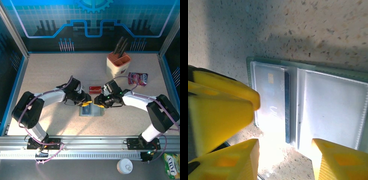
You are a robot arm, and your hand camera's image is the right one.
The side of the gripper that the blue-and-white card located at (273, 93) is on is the left.
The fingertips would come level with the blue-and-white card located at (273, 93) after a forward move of eight centimetres.
